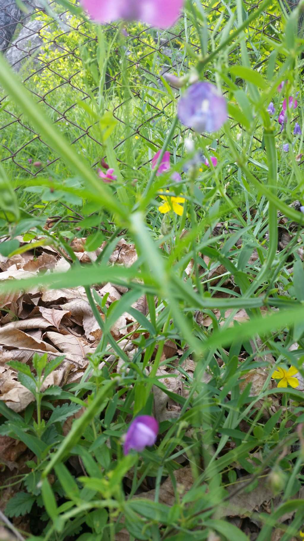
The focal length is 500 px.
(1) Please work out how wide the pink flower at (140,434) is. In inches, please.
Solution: 0.5in
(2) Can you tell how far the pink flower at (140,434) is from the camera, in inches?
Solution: 8.2in
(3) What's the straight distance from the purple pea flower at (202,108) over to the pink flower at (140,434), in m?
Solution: 0.135m
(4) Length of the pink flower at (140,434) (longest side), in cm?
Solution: 2.0cm
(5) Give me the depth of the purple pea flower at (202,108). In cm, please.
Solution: 20.1cm
